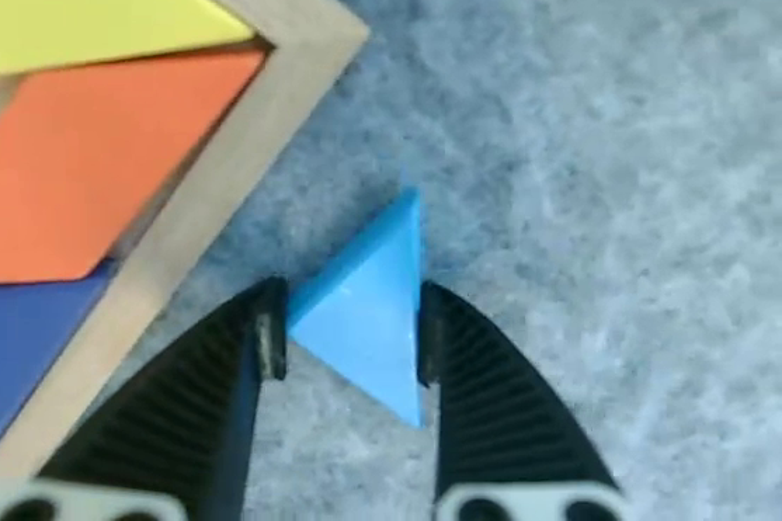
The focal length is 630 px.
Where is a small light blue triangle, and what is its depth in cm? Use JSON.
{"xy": [367, 304], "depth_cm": 10.6}
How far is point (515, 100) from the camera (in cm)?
10.4
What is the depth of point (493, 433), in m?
0.086
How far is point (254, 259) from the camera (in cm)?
11.4
